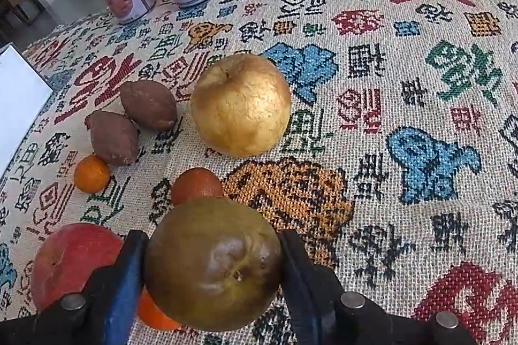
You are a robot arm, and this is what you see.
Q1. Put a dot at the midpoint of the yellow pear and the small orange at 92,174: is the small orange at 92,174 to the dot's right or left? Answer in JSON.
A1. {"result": "left"}

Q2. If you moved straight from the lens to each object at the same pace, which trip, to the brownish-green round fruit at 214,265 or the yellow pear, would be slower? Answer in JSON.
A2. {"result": "the yellow pear"}

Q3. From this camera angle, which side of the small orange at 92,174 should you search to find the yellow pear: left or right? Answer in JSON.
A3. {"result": "right"}

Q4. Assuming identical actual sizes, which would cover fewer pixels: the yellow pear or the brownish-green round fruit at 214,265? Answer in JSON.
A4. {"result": "the yellow pear"}

